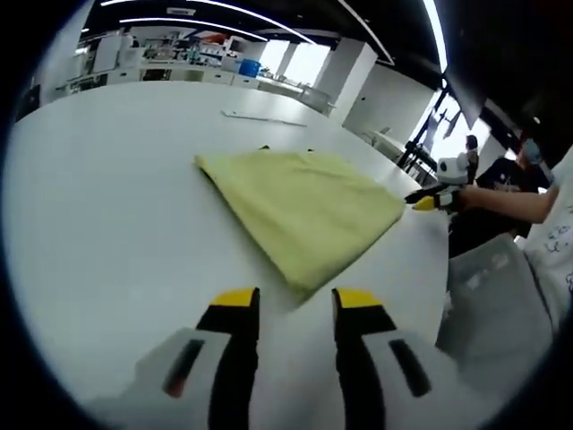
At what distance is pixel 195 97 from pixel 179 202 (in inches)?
19.82

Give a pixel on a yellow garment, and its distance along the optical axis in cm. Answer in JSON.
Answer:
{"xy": [299, 202], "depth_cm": 23.6}

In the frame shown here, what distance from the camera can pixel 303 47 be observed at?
4445 millimetres

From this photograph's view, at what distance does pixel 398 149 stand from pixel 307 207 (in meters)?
2.219

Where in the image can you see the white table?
(98, 188)

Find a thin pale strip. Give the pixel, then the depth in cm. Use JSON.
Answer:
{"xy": [260, 117], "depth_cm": 47.6}

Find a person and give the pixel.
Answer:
(510, 197)

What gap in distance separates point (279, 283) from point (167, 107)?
0.475 metres

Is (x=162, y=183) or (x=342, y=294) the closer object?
(x=342, y=294)

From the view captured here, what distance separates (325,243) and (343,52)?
5.104m

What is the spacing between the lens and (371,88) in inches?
164.17

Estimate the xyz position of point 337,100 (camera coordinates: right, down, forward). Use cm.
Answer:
(99.2, -254.2, 382.4)

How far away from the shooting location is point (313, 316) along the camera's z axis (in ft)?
0.431

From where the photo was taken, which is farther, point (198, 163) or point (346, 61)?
point (346, 61)

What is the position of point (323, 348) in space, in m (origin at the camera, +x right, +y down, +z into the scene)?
(0.022, 0.105, 0.112)

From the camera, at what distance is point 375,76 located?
3977mm

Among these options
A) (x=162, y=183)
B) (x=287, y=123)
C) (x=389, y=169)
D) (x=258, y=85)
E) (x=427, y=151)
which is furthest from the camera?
(x=258, y=85)

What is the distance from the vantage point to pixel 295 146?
40.0cm

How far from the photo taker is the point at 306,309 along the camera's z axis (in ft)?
0.442

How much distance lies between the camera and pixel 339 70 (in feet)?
11.592

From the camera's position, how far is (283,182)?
25.4cm
